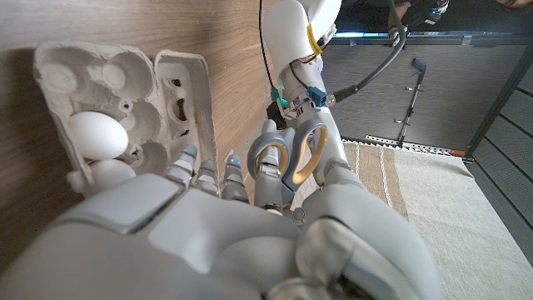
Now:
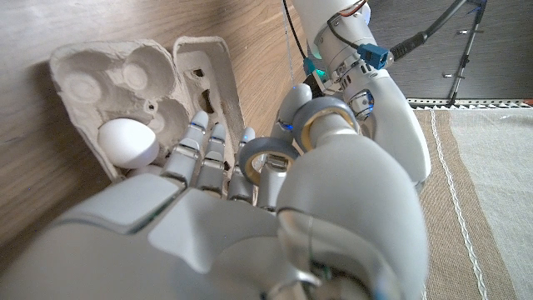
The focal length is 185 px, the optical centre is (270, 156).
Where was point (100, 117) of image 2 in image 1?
[71, 107]
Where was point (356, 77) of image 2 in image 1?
[306, 109]
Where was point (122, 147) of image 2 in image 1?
[91, 138]
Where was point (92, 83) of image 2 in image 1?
[69, 75]
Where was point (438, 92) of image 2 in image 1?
[390, 133]
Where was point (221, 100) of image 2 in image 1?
[194, 110]
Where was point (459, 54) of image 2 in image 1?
[406, 105]
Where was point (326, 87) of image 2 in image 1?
[285, 113]
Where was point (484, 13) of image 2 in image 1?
[423, 77]
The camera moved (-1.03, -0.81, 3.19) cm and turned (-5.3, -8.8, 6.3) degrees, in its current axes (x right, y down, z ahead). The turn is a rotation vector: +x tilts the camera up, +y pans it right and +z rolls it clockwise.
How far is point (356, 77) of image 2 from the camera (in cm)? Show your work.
Match in image 1: (306, 109)
Lens distortion: small, but non-square pixels can throw off triangulation
Depth by eye ≈ 19.2 cm
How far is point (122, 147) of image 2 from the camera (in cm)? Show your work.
Match in image 1: (91, 138)
Lens distortion: small
Without the rotation = (91, 138) rotated by (5.3, 8.8, -6.3) degrees = (136, 140)
Parallax in x = 136 - 122 = 14 px
Pixels from centre = 136 - 270 = -134 px
Depth = (focal length × move right - pixels from centre × move ahead) / parallax = (185 × (-1.03) - (-134) × 3.19) / 14 = (-190.55 - (-427.46)) / 14 = 236.91 / 14 = 16.9 cm
